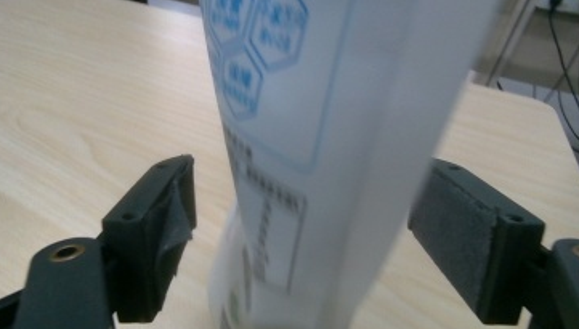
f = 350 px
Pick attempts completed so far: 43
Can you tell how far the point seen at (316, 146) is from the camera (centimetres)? 5.7 cm
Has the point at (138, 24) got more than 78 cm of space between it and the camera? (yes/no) No
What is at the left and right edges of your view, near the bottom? Black gripper fingers
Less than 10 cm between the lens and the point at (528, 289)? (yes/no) Yes
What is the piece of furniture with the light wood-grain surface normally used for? Putting things on or working at
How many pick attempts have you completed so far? I have completed 43 pick attempts so far.
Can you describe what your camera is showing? A whitish package with blue hexagon shapes and printed text stands between two black gripper fingers. It is on a light wood-grain tabletop, and some dark cables are visible in the background at the upper right.
